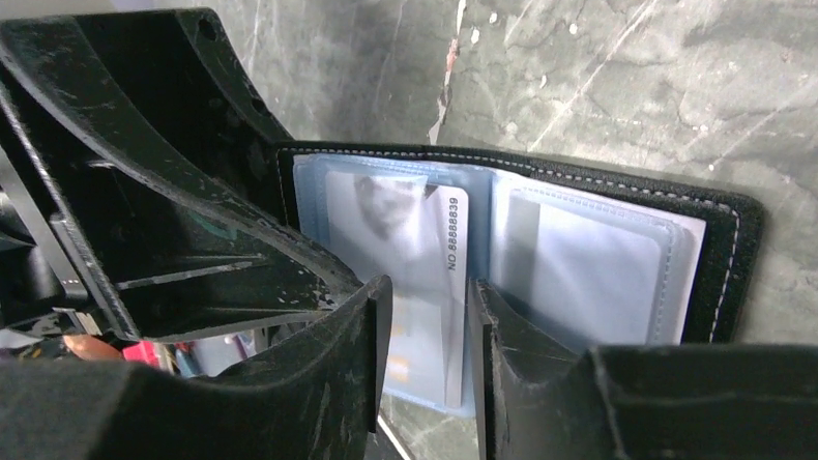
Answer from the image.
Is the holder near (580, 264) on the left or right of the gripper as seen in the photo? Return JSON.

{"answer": "right"}

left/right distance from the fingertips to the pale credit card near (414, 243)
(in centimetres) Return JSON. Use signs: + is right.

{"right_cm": -0.5}

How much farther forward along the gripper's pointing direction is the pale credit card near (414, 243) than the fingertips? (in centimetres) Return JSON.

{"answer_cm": 1.2}

